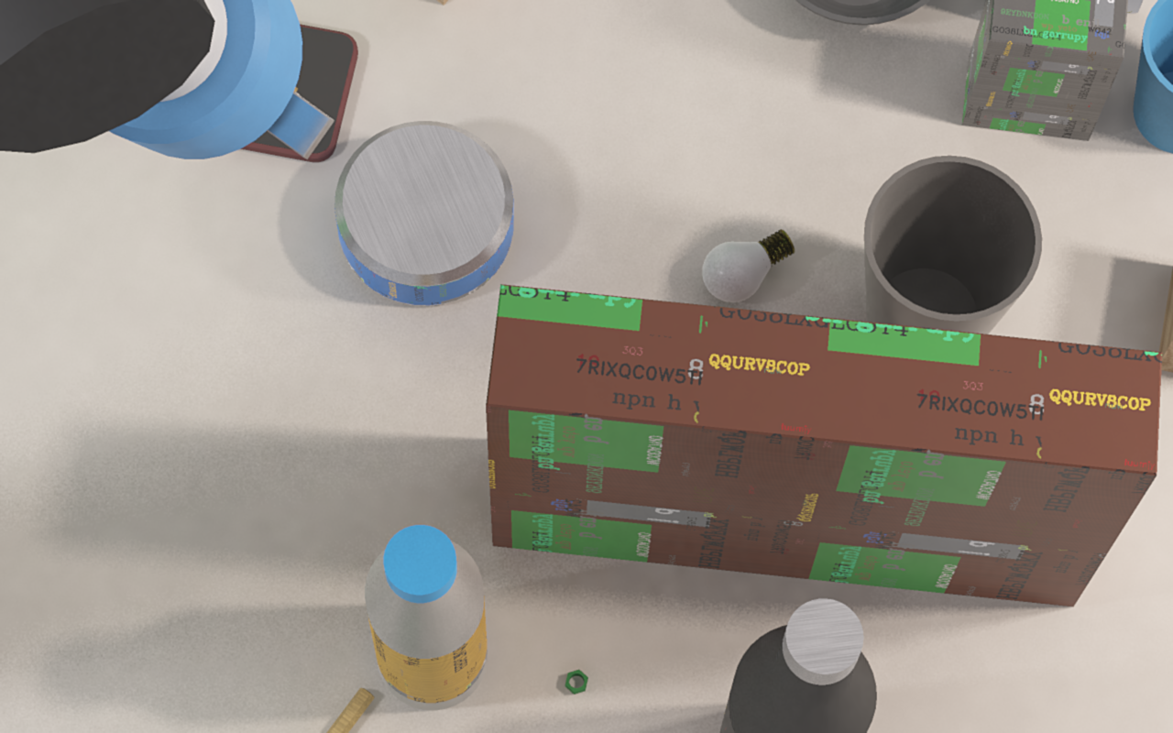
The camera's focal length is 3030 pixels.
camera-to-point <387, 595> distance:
4 feet.
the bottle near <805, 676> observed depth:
4 feet.
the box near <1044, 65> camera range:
5 feet.
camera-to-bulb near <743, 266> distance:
5 feet.
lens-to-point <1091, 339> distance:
5 feet.
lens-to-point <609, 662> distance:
5 feet.
